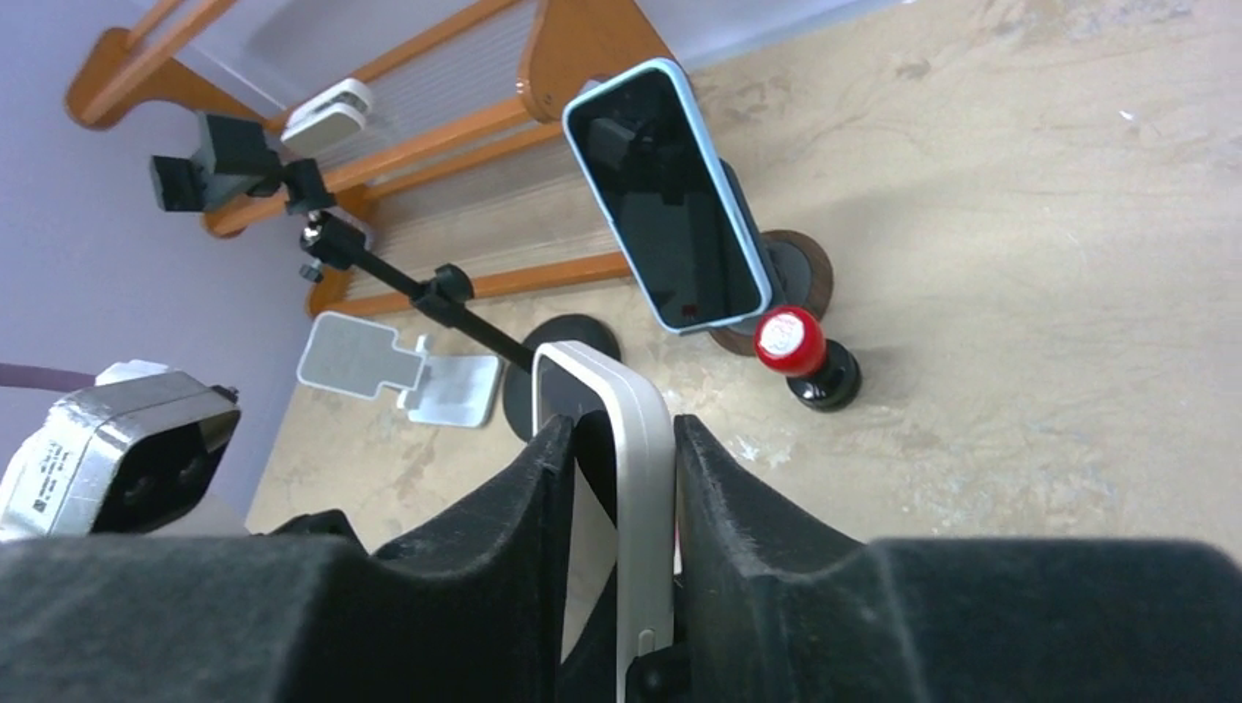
How wide must the gripper open to fit around the red knob? Roughly is fine. Don't use digits.
four centimetres
In the real world, how long is the phone near x=636, y=131? Roughly is fine. Don't use digits.
fifteen centimetres
Give the depth of the phone near x=636, y=131 relative to the camera. Roughly is fine. Don't use digits.
thirty-four centimetres
